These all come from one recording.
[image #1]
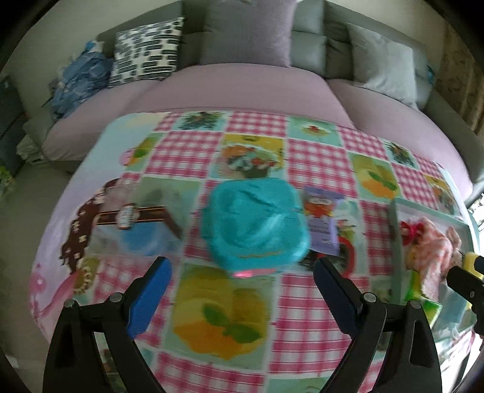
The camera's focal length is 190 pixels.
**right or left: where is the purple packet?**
right

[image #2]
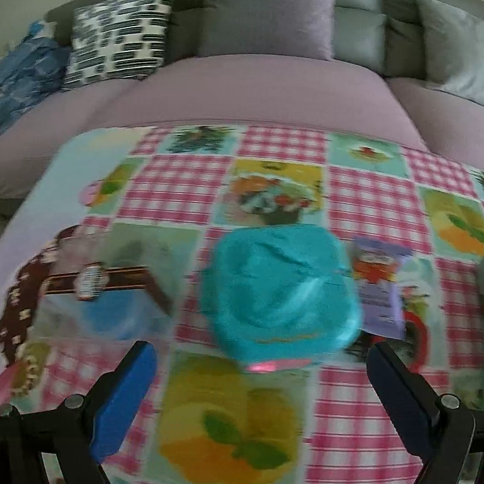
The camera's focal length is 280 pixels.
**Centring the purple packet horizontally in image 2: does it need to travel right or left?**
left

